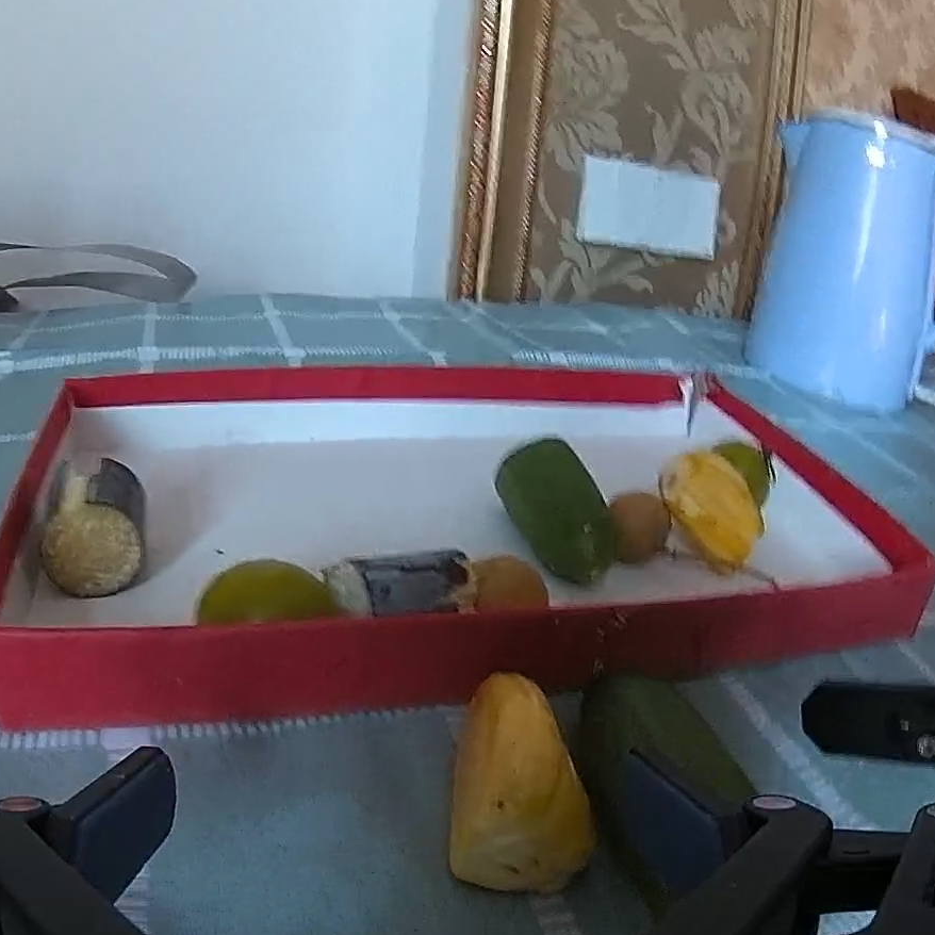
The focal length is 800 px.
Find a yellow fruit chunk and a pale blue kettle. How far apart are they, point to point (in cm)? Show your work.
Yellow fruit chunk: pixel (521, 807), depth: about 15.3 cm
Pale blue kettle: pixel (846, 322), depth: about 52.5 cm
Gap in the image plane: about 40.0 cm
Depth gap = 52.5 - 15.3 = 37.2 cm
Distance = sqrt(gap in the image plane^2 + depth gap^2) = sqrt(40.0^2 + 37.2^2) = 54.6 cm
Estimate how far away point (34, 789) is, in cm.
17.3
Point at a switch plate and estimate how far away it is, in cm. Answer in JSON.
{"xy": [639, 207], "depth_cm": 74.3}
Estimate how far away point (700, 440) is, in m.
0.40
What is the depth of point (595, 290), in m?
0.78
